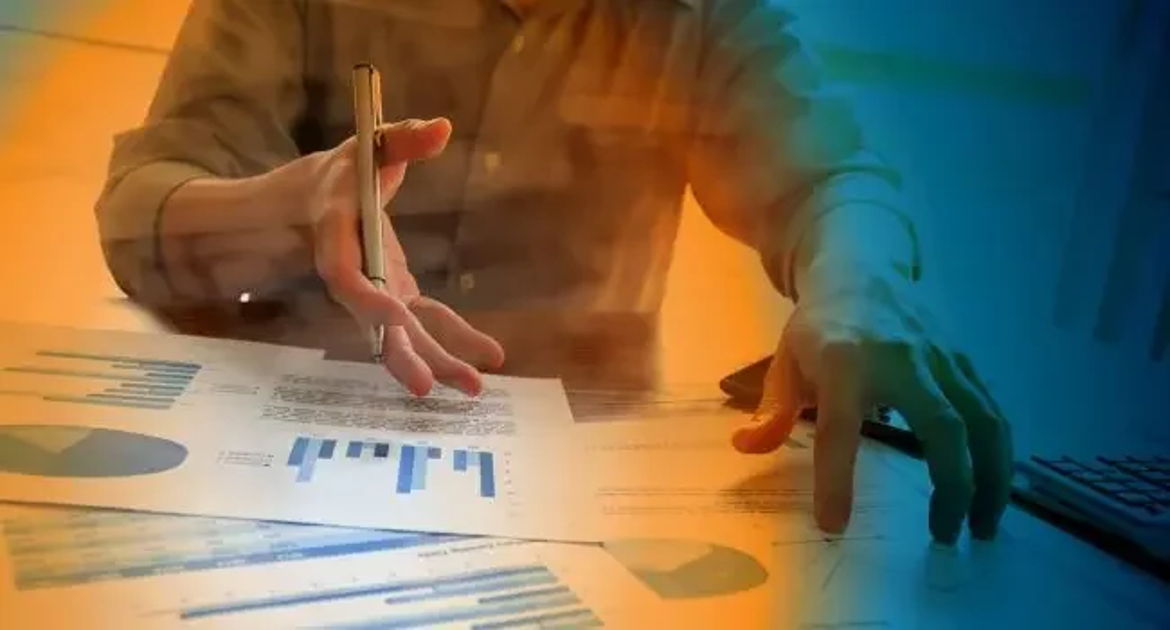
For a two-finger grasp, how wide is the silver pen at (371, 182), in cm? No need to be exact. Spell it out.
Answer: One centimetre
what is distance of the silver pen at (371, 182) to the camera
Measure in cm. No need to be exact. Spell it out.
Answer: Seventy-four centimetres
